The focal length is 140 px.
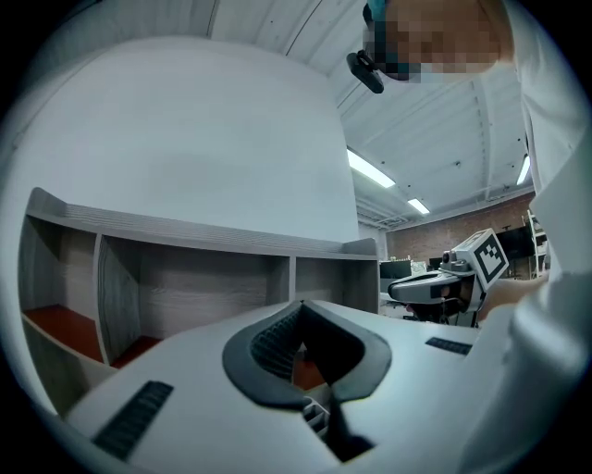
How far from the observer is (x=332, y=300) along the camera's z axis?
0.396 metres

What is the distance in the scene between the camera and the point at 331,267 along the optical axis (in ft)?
1.350
